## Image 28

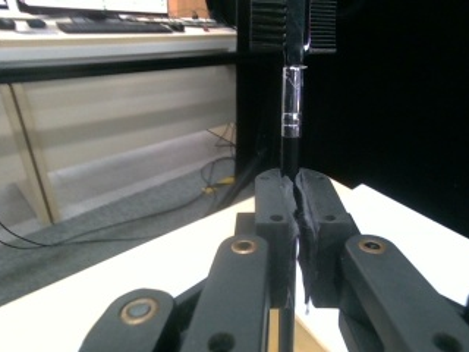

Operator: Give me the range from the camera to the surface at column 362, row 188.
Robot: 53 centimetres
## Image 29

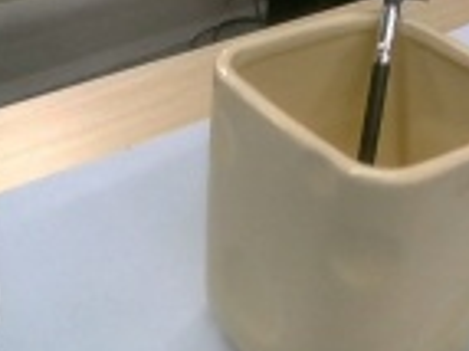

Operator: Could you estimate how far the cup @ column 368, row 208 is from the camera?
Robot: 17 centimetres
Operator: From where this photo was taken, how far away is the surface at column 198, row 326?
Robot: 27 centimetres
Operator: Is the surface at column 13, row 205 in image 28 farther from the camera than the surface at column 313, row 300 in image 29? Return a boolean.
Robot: True
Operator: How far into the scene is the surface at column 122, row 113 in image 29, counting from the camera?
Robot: 42 centimetres
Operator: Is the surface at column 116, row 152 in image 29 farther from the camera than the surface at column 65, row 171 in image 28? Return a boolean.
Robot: False
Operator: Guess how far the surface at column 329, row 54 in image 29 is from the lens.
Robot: 24 centimetres
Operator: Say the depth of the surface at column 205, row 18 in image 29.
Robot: 202 centimetres
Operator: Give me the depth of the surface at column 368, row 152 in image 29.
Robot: 24 centimetres
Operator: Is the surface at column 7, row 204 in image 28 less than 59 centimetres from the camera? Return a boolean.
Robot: False
